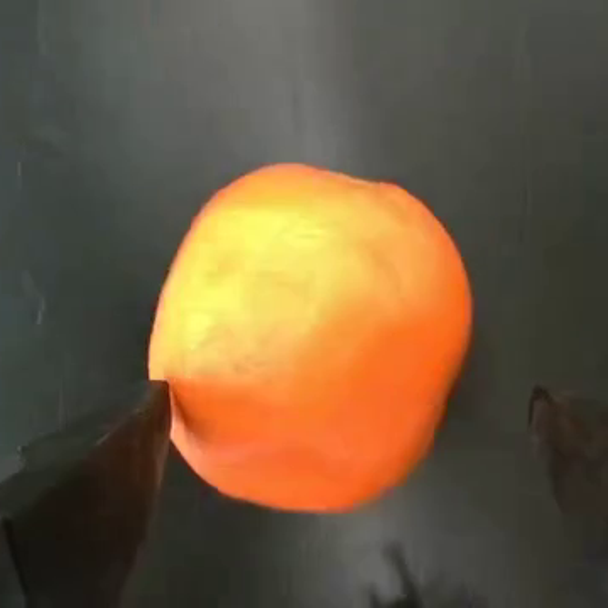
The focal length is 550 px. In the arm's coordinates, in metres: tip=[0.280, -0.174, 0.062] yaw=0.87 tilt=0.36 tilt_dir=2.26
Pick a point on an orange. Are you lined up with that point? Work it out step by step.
Orange: at (308, 357)
Spot straight below the gripper: (354, 404)
Gap right in the picture: about -0.010 m
Gap up in the picture: about 0.011 m
Picture right, in the arm's axes = (cos(yaw), sin(yaw)) = (cos(0.87), sin(0.87)) = (0.645, 0.764)
Picture up, in the arm's axes = (-sin(yaw), cos(yaw)) = (-0.764, 0.645)
Move = gap right * picture right + gap up * picture up = -0.010 * (0.645, 0.764) + 0.011 * (-0.764, 0.645) = (-0.015, -0.001) m
Goal = tip + move = (0.280, -0.174) + (-0.015, -0.001) = (0.265, -0.175) m
Distance to move = sqrt((-0.015)^2 + (-0.001)^2) = 0.015 m
Lined up (within 0.02 m)? 0.015 < 0.02, so yes
